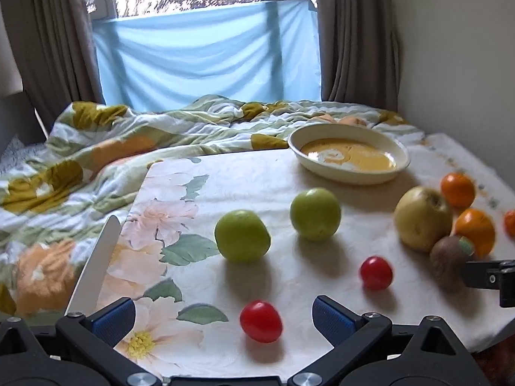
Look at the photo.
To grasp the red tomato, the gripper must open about three centimetres.
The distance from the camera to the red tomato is nineteen centimetres.
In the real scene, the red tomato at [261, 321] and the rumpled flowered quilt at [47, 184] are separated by ninety-one centimetres, point to point.
